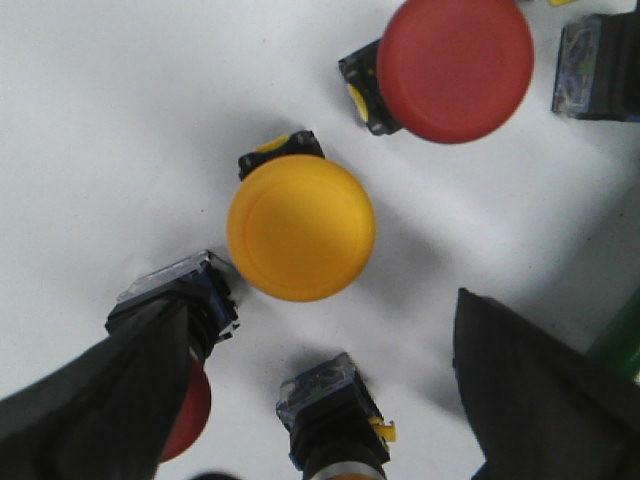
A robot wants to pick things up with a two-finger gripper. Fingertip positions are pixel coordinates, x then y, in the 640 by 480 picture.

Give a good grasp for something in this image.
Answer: [[199, 229], [393, 191]]

